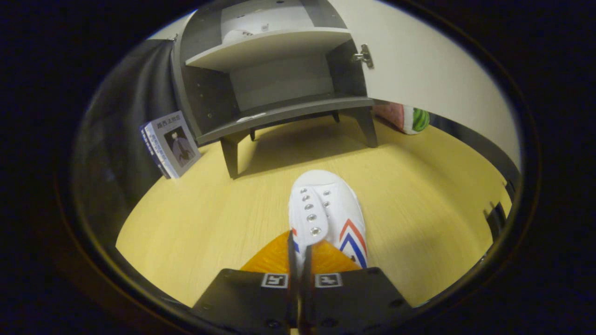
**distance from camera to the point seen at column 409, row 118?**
From the lens, the point seen at column 409, row 118 is about 32.9 centimeters away.

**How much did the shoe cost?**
Can't tell from the photo.

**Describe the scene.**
A wide-angle view shows a gripper with orange parts at a white shoe with red and blue stripes, on a light wood-look surface. Behind it stands a dark cabinet on legs with its door open and pale shelves inside. A book or box with a picture on its front stands to the left, and something red and green is partly visible behind the cabinet on the right.

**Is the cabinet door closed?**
No, it's open.

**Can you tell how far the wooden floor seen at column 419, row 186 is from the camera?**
The wooden floor seen at column 419, row 186 lies at roughly 20.8 centimeters from the camera.

